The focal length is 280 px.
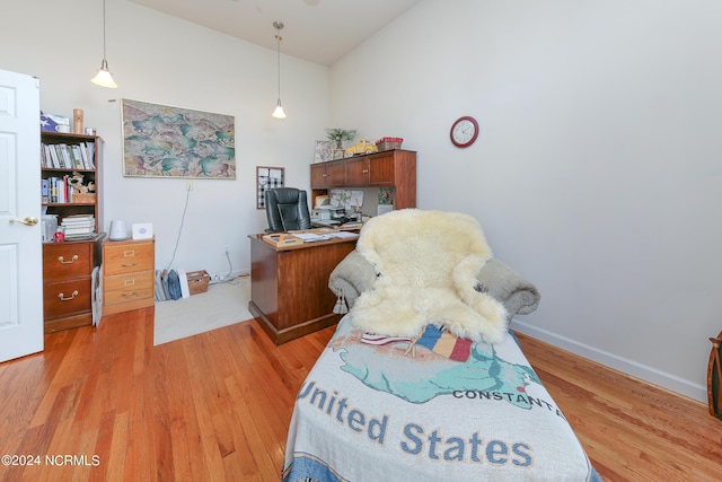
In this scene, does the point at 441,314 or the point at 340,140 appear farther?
the point at 340,140

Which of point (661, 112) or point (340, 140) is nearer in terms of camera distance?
point (661, 112)

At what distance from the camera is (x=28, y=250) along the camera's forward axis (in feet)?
6.25

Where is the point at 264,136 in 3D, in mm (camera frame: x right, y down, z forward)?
(-1323, -1439, 3896)

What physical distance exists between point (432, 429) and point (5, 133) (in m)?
2.91

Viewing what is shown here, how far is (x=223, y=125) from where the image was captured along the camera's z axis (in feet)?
11.6

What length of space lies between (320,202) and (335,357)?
343 centimetres

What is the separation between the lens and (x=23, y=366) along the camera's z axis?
182cm

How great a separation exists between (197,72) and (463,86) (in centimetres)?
303

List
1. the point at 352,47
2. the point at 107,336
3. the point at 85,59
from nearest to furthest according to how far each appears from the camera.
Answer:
the point at 107,336, the point at 85,59, the point at 352,47

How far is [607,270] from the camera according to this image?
6.15 ft

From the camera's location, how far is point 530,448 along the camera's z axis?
756mm

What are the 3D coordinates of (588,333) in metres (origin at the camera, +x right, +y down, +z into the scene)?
(1.59, 0.65, 1.99)

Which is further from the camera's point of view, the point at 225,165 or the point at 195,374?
the point at 225,165

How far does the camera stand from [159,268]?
3.33 meters

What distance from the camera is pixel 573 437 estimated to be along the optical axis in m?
0.81

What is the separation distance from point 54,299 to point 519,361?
327cm

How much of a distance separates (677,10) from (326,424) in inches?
106

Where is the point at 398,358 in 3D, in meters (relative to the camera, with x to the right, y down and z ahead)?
(0.15, 0.47, 1.13)

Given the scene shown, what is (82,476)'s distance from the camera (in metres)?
1.14

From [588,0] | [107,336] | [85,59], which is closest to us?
[588,0]

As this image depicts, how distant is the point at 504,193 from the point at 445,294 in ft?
4.00

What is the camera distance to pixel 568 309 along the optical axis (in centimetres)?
208
